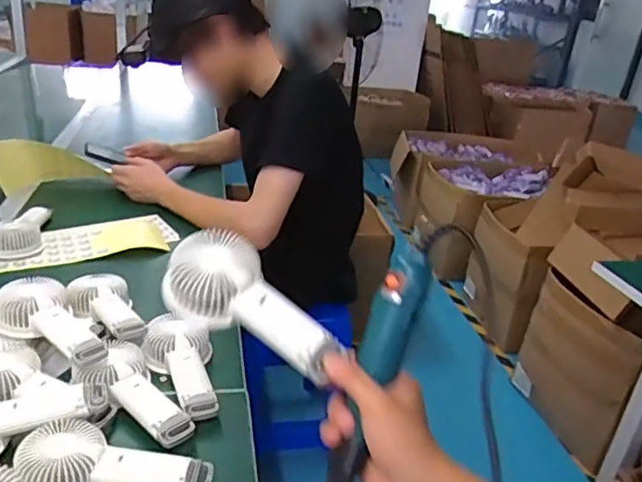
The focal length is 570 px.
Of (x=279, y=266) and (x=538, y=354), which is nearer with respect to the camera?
(x=279, y=266)

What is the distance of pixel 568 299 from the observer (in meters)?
1.557

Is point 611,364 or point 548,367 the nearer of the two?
point 611,364

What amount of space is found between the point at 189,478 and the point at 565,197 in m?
1.539

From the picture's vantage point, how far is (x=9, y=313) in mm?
668

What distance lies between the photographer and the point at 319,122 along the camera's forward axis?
1.116 meters

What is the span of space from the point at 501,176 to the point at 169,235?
1.806 metres

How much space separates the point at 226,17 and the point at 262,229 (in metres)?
0.386

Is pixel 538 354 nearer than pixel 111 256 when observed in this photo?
No

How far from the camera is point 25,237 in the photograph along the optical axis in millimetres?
910

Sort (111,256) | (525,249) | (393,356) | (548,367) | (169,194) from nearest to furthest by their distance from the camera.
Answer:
1. (393,356)
2. (111,256)
3. (169,194)
4. (548,367)
5. (525,249)

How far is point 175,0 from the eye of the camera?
3.380 feet

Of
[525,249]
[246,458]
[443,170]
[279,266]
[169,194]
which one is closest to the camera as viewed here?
[246,458]

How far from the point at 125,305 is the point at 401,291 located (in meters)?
0.428

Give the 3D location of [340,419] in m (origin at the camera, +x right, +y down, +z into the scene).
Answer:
(0.015, 0.141, 0.449)

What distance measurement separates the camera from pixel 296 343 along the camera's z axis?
1.532 ft

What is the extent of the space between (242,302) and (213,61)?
724mm

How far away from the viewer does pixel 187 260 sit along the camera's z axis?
49.5 centimetres

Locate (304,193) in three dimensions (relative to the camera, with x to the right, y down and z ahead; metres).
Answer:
(-0.034, -0.101, 1.204)

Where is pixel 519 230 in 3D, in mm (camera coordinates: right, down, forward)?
(657, -34, 1885)

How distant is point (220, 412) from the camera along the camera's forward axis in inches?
24.81

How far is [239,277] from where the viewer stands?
1.618ft

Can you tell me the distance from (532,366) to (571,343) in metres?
0.218
